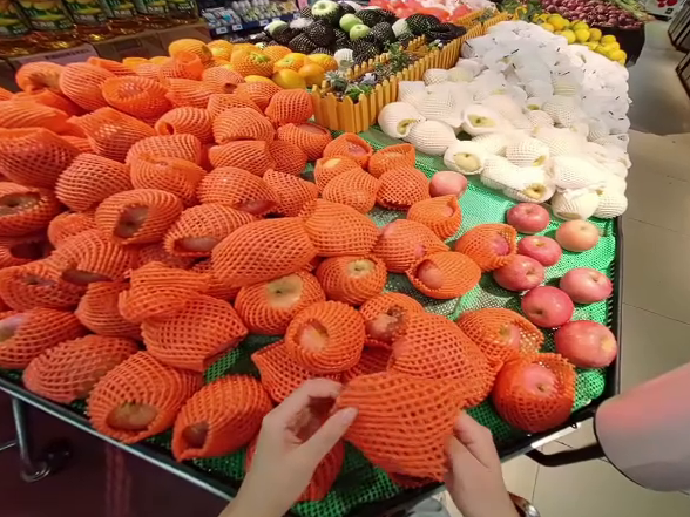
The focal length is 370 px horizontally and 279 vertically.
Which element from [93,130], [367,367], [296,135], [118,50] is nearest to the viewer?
[367,367]

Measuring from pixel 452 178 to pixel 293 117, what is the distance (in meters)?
0.372

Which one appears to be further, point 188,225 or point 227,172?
point 227,172

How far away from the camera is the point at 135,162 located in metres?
0.587

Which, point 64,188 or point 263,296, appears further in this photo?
point 64,188

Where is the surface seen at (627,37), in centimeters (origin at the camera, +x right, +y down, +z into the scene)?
(244.2, -255.2, 243.2)

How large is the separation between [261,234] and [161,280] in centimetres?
12.2

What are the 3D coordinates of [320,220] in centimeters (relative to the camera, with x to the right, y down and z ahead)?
(-3.1, -6.9, 50.7)

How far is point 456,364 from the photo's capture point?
412 mm

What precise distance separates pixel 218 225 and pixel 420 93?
59.7 centimetres

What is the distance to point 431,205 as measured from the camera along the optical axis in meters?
0.600

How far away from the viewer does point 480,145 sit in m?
0.723

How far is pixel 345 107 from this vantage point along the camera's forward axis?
2.336 feet

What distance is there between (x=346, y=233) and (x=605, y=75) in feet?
4.970

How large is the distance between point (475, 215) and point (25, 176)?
2.319ft

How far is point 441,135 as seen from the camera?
2.401 ft

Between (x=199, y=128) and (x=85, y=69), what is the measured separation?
26.2 centimetres

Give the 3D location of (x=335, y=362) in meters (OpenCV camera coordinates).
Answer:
(-0.004, 0.143, 0.441)

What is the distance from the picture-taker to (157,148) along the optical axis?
2.022 ft

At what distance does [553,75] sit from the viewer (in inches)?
35.45

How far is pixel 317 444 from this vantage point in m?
0.319

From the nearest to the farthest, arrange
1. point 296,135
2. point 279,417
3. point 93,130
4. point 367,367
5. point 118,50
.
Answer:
point 279,417 → point 367,367 → point 93,130 → point 296,135 → point 118,50

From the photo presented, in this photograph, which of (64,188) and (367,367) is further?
(64,188)
